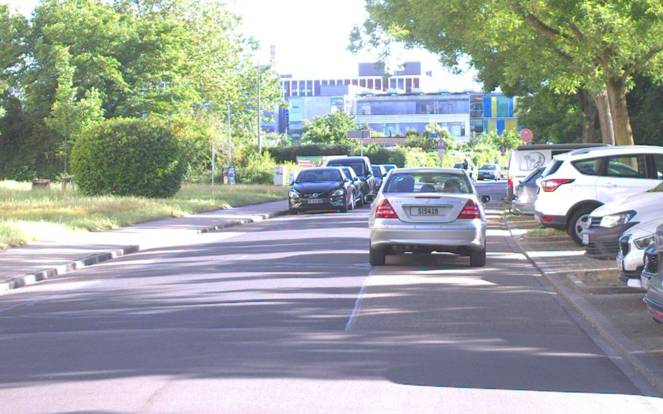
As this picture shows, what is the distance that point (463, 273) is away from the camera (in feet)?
84.9

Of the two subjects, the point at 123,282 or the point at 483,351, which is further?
the point at 123,282

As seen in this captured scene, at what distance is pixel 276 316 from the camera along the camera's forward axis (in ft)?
62.4

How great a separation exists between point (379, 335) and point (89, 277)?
1151 cm

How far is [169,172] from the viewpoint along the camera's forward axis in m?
58.1

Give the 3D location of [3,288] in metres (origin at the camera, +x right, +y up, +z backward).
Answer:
(-4.37, -1.08, -23.88)

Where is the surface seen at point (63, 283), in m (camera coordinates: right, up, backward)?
(-3.87, -1.10, -25.89)

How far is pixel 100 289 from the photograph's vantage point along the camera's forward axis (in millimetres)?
23934

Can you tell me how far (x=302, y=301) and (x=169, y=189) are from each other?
124 ft

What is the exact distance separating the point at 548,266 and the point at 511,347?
12.1 metres

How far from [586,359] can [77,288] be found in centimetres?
1118

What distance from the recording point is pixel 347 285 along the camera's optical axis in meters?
23.5

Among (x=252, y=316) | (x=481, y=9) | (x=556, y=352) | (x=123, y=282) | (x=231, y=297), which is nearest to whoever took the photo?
(x=556, y=352)

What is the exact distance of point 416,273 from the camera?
25729 mm

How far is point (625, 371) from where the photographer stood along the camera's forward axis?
1420cm

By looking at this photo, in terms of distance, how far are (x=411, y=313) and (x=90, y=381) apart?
6.43 metres

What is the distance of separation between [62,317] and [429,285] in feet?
18.9

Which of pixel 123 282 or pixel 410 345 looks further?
pixel 123 282

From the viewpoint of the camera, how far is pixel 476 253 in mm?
24435

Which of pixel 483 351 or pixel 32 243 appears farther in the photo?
pixel 32 243

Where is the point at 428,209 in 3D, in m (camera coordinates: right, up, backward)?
(1.33, -0.03, -24.44)

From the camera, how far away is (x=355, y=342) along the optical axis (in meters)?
16.0

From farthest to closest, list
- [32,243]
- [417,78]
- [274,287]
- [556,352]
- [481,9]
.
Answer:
1. [417,78]
2. [481,9]
3. [32,243]
4. [274,287]
5. [556,352]
